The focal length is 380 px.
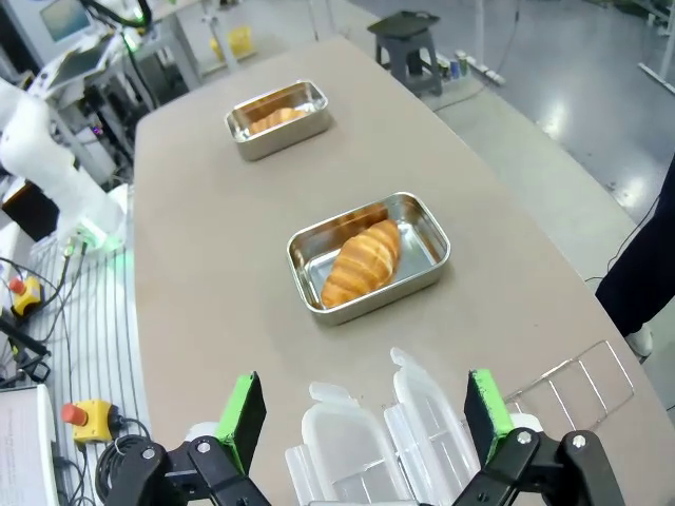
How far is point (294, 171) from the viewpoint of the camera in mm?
633

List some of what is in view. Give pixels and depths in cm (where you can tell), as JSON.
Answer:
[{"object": "lids", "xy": [389, 449]}, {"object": "pan", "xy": [425, 240], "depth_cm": 50.4}]

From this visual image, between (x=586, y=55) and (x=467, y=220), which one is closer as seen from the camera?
(x=467, y=220)

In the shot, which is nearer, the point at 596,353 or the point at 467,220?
the point at 596,353

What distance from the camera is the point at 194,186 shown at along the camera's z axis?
2.195 feet

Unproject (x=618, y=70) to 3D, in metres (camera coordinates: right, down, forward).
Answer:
(2.099, -1.443, 2.037)

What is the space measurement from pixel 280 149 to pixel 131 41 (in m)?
1.79

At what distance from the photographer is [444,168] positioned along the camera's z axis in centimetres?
57.5

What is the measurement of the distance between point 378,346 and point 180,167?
542mm

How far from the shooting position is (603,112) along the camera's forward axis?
1.82 metres

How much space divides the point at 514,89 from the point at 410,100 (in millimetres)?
1857

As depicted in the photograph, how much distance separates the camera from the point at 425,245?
503 millimetres

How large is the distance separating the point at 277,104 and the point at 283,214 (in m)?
0.28

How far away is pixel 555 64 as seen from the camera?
215.3 centimetres

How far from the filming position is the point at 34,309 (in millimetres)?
756

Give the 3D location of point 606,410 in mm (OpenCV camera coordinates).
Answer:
(306, 168, 336)

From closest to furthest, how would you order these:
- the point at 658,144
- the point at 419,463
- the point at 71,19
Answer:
the point at 419,463 → the point at 658,144 → the point at 71,19

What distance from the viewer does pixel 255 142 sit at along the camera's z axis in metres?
0.64
